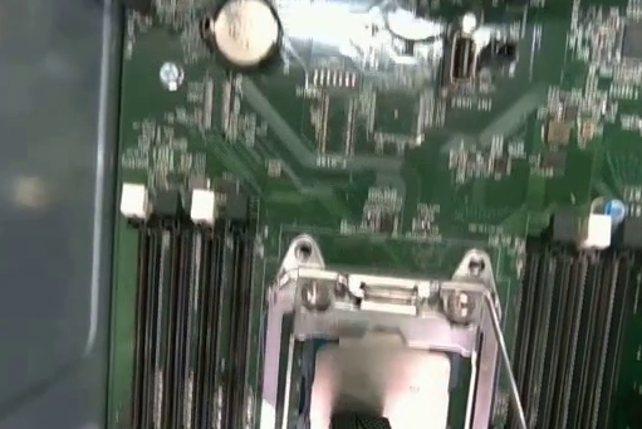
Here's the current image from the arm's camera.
Q: Hey, how wide's the round coin battery?
A: 0.9 in
Q: What distance separates the thin metal lever from the camera?
A: 6.5 in
Q: Not the pixel distance, the real one: how far is the round coin battery near (244, 30) from the cpu near (398, 381)?
A: 4.7 in
